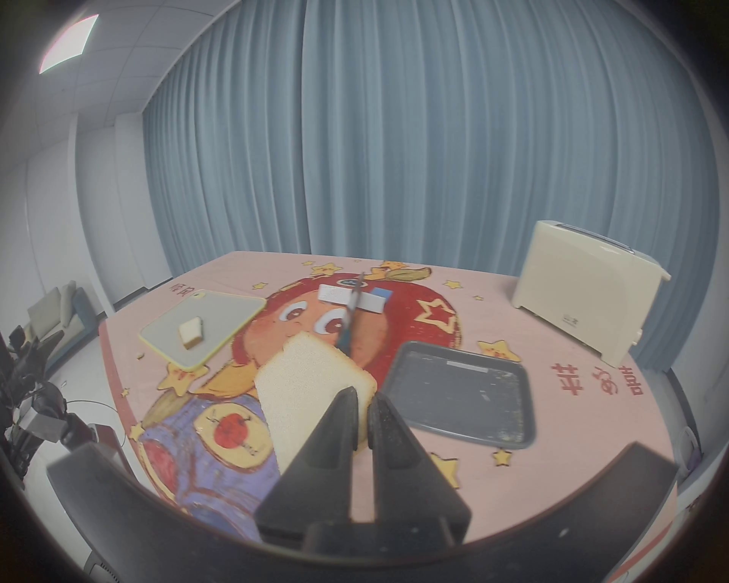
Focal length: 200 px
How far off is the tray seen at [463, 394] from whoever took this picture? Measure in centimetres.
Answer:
17.8cm
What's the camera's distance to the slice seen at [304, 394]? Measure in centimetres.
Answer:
9.2cm
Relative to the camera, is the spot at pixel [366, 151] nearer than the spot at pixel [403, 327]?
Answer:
No
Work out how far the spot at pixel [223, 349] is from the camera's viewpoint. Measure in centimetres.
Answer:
24.6cm
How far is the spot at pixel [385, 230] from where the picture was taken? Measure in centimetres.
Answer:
98.1cm
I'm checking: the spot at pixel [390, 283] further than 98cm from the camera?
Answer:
No
